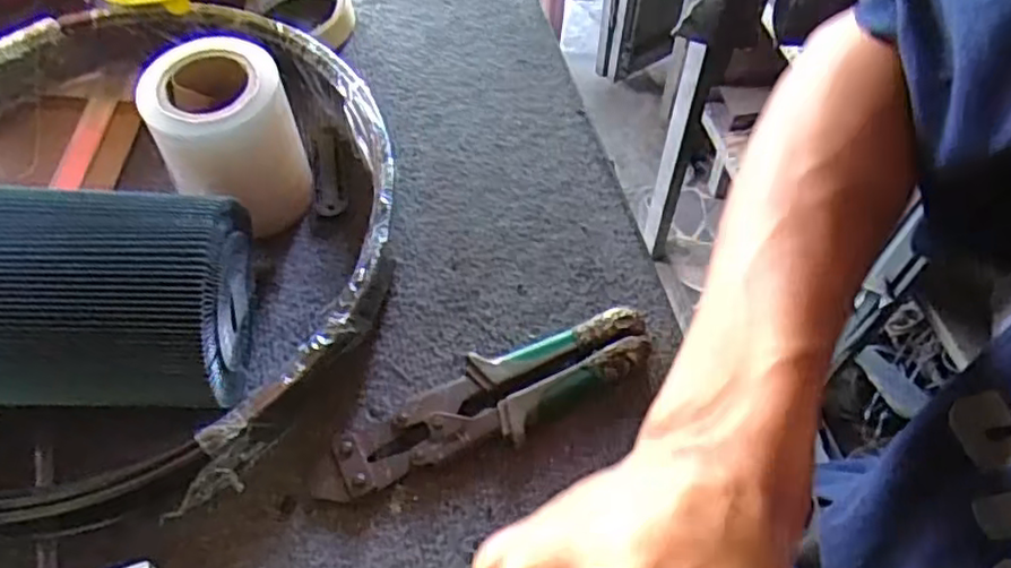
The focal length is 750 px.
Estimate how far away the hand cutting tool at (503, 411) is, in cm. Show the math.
Edges: (318, 464), (648, 354)
Real size parallel to the image plane: about 19.5 cm
Size in the image = sqrt((648 - 318)^2 + (464 - 354)^2) = 348 px
Depth = focal length * real size / size in the image = 750 * 19.5 / 348 = 42.0 cm
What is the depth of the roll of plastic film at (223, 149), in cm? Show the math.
Edges: (185, 42), (277, 233)
Real size parallel to the image plane: about 13.2 cm
Size in the image = sqrt((277 - 185)^2 + (233 - 42)^2) = 212 px
Depth = focal length * real size / size in the image = 750 * 13.2 / 212 = 46.7 cm
